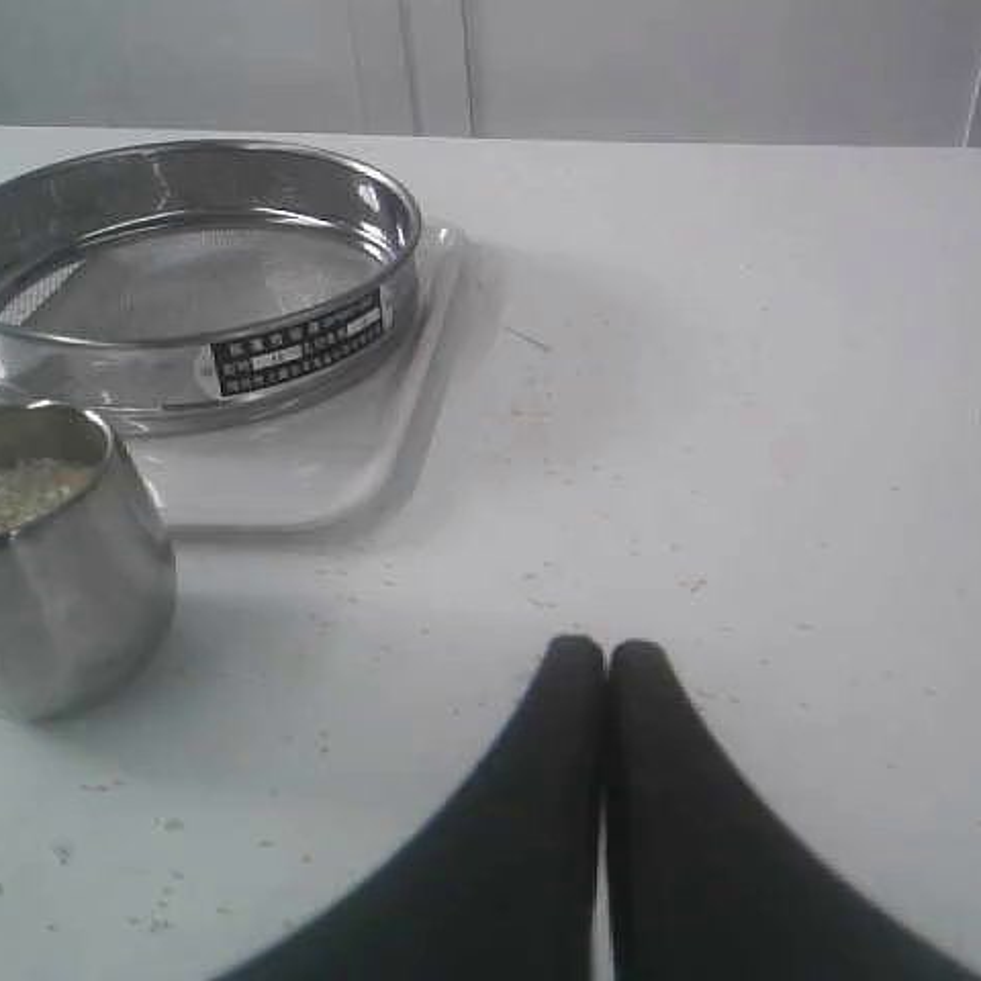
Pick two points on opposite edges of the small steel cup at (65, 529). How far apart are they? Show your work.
Actual size ≈ 9.5 cm
Edge pixels: (65, 405), (65, 714)
Size in the image = 714 - 405 = 309 px
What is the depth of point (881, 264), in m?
0.547
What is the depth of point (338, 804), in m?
0.290
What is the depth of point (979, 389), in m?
0.452
